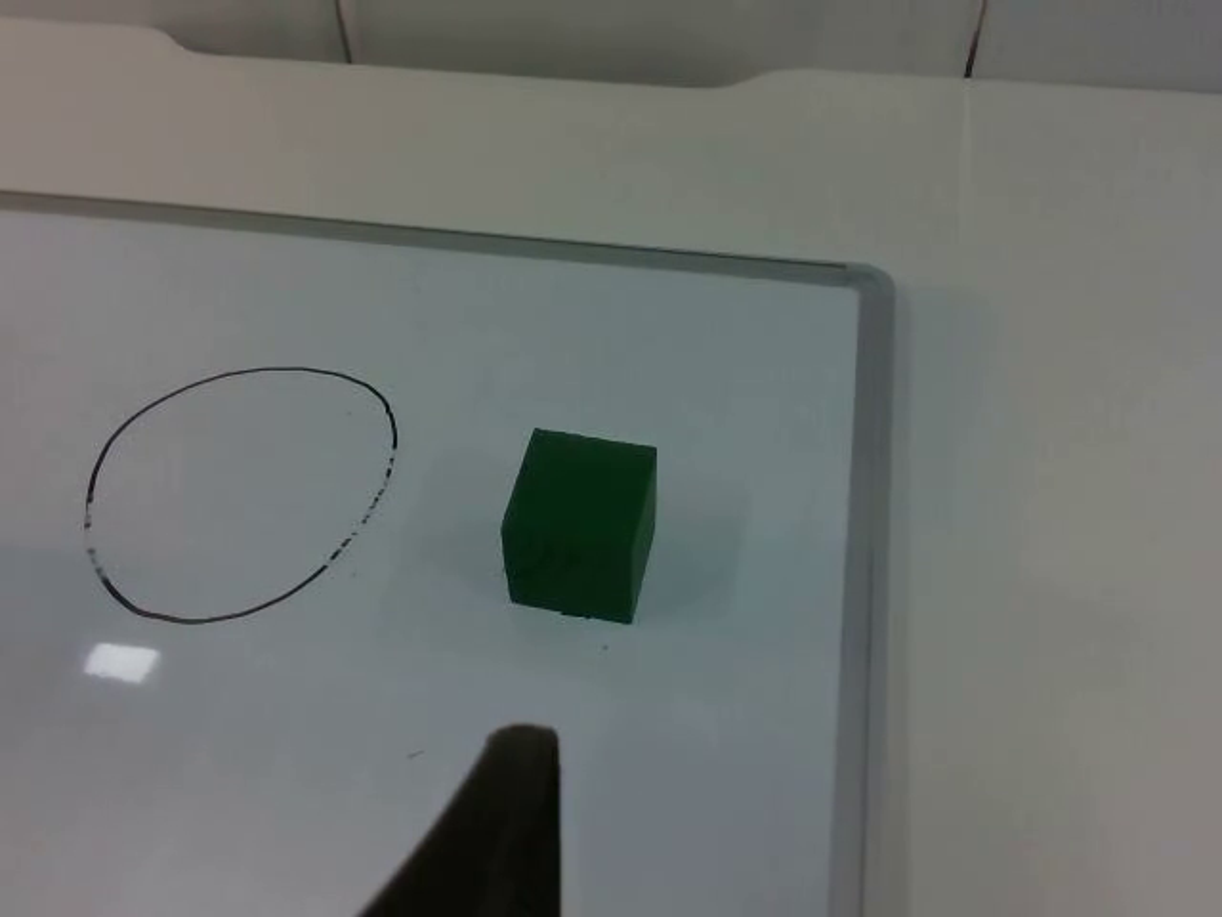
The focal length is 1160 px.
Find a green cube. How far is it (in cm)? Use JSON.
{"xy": [579, 516], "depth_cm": 40.7}
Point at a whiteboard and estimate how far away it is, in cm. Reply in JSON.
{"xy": [256, 763], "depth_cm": 40.4}
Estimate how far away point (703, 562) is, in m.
0.46
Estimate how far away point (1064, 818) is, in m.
0.38
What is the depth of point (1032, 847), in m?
0.38
